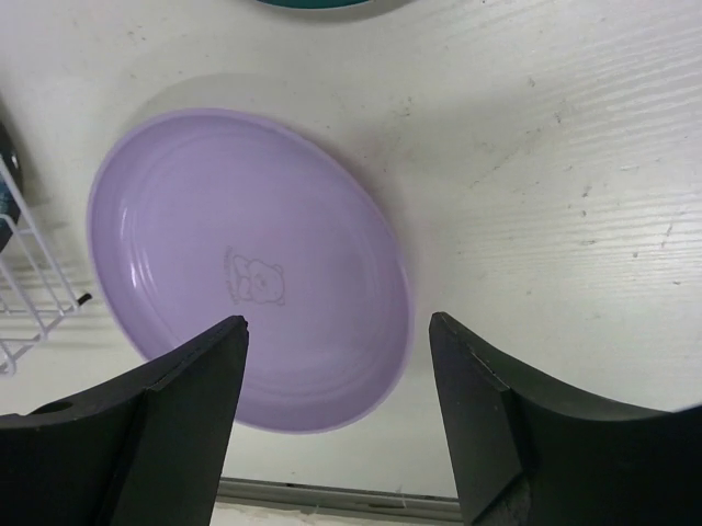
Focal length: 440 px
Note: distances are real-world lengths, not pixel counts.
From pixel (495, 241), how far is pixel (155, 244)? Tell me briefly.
About 20.1 cm.
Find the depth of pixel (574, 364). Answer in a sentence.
It's roughly 22.5 cm from the lens.
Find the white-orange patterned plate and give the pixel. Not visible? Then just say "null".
null
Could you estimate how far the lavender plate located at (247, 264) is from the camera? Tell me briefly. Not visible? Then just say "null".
Approximately 25.4 cm.
